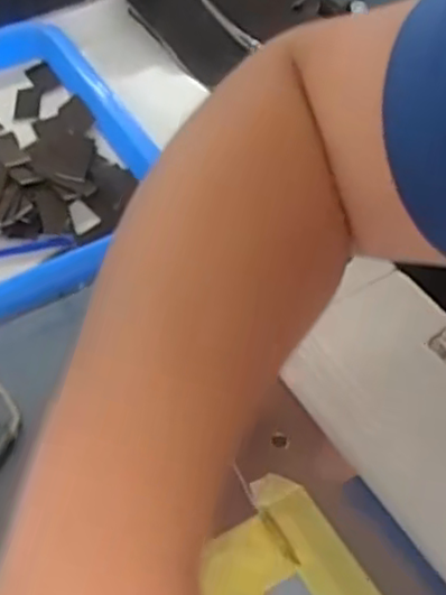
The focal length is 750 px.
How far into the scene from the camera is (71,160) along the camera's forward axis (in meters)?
0.530

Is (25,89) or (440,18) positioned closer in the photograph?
(440,18)

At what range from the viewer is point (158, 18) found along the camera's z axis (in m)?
0.638

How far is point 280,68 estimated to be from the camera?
0.334m

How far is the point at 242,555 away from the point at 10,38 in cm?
47.0

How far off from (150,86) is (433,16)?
37.6 cm

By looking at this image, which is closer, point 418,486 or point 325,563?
point 325,563

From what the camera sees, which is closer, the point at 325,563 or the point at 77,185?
the point at 325,563

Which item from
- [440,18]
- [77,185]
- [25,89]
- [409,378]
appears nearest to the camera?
[440,18]

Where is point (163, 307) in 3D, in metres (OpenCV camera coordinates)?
(-0.025, 0.004, 0.314)

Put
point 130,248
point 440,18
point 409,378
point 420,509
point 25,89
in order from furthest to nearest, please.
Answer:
point 25,89 → point 409,378 → point 420,509 → point 130,248 → point 440,18

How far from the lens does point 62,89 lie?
595 mm

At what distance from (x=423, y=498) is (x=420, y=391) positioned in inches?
2.46

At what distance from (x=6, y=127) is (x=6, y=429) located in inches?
11.29

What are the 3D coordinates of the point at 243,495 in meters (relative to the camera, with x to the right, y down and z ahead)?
(0.010, 0.093, 0.353)

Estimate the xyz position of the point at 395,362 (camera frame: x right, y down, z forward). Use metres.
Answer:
(0.096, 0.036, 0.422)

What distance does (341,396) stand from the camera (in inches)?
15.91

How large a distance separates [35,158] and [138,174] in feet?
0.250

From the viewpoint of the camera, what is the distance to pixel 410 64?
29.5cm

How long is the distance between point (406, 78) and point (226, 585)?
227mm

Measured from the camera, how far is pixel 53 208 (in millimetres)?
497

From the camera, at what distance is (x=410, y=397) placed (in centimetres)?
40.9

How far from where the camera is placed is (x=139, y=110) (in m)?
0.631
